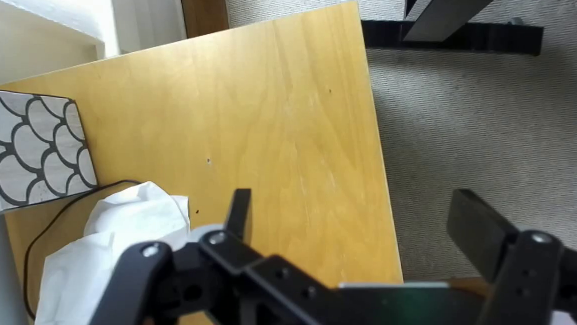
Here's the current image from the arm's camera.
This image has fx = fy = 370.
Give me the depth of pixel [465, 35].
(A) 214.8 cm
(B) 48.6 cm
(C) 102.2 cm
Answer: (C)
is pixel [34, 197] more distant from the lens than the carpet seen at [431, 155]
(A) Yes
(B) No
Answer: (B)
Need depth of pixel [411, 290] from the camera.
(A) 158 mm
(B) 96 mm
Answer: (B)
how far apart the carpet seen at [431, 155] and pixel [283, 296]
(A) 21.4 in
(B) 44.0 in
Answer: (B)
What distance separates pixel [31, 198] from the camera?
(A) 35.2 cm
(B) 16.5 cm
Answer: (A)
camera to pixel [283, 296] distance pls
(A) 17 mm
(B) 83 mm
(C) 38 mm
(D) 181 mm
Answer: (B)
